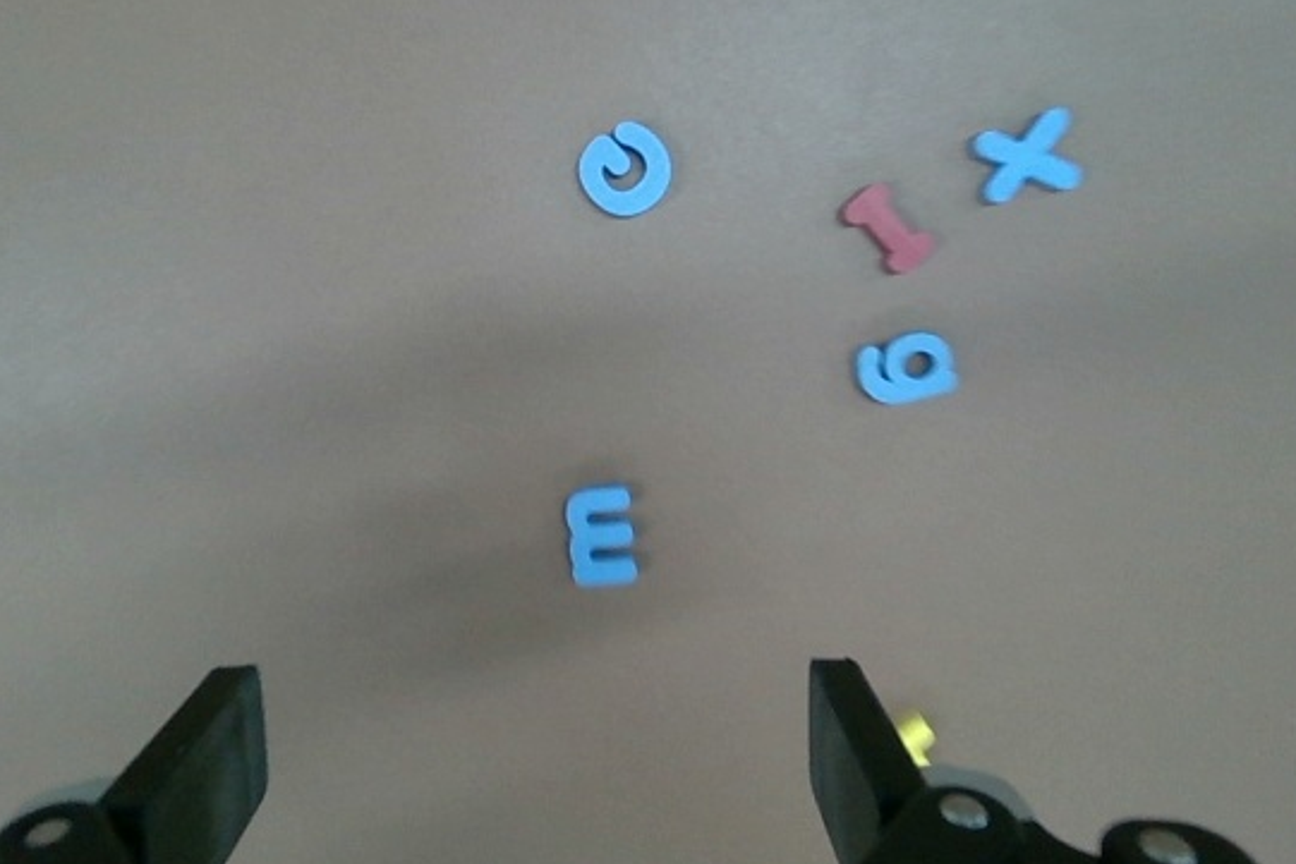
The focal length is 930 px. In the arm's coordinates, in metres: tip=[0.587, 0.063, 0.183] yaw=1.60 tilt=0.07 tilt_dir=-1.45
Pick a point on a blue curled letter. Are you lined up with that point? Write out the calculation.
Blue curled letter: pixel (885, 376)
Spot straight below the gripper: (599, 433)
Error right in the picture ≈ 0.107 m
Error up in the picture ≈ 0.021 m
Picture right, in the arm's axes = (cos(yaw), sin(yaw)) = (cos(1.60), sin(1.60)) = (-0.029, 1.000)
Picture up, in the arm's axes = (-sin(yaw), cos(yaw)) = (-1.000, -0.029)
Move = error right × picture right + error up × picture up = 0.107 × (-0.029, 1.000) + 0.021 × (-1.000, -0.029) = (-0.024, 0.106) m
Target = tip + move = (0.587, 0.063) + (-0.024, 0.106) = (0.563, 0.169) m
Distance to move = √((-0.024)² + 0.106²) = 0.109 m
Lined up (within 0.02 m)? 0.109 ≥ 0.02, so no
